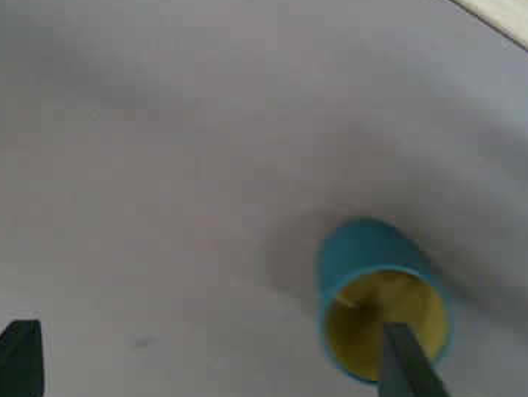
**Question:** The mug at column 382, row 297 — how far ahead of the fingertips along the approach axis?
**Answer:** 266mm

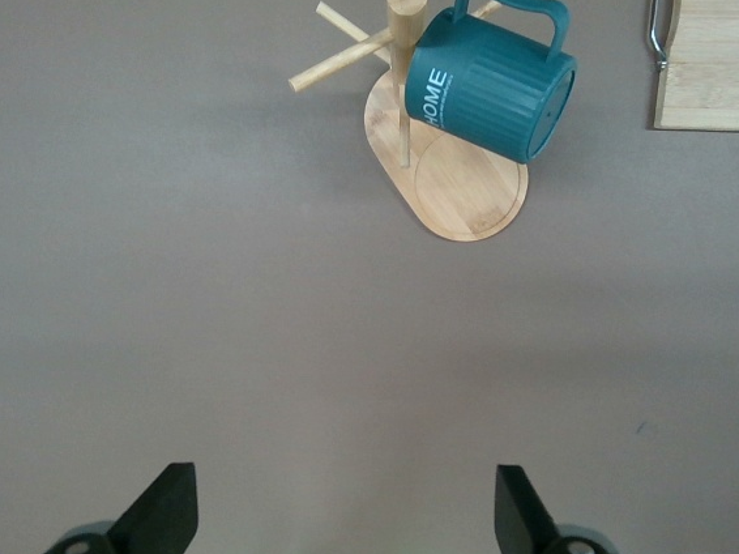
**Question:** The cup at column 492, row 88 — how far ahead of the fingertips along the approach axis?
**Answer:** 189mm

